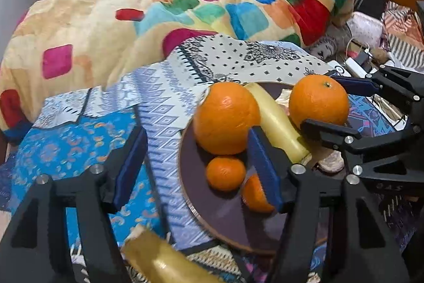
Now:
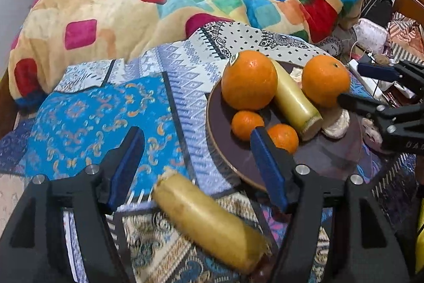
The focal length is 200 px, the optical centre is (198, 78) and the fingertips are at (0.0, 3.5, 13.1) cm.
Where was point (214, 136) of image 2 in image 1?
[186, 188]
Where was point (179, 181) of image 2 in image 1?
[149, 241]
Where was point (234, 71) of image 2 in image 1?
[205, 112]
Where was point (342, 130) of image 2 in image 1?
[340, 163]
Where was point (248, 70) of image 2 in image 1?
[220, 111]
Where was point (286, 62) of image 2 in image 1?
[273, 81]
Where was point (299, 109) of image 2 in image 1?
[287, 144]
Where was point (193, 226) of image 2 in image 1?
out of view
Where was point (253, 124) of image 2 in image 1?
[231, 173]
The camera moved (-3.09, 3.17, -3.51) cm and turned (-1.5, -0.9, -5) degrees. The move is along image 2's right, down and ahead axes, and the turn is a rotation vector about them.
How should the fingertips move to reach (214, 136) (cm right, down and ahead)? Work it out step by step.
In image 1: (186, 188)
Lens distortion: too large to triangulate
Estimated depth ≈ 18.7 cm
Right of the camera ≈ 1.6 cm
Down from the camera ≈ 5.6 cm
Offset = (right, down, depth) − fingertips = (1.6, 5.6, 18.7) − (0.0, 3.5, 13.1) = (1.6, 2.1, 5.6) cm
Between the fingers? no
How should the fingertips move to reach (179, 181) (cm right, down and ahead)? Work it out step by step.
In image 1: (149, 241)
Lens distortion: too large to triangulate
Estimated depth ≈ 14.2 cm
Right of the camera ≈ -1.5 cm
Down from the camera ≈ 8.1 cm
Offset = (right, down, depth) − fingertips = (-1.5, 8.1, 14.2) − (0.0, 3.5, 13.1) = (-1.5, 4.6, 1.1) cm
Between the fingers? no
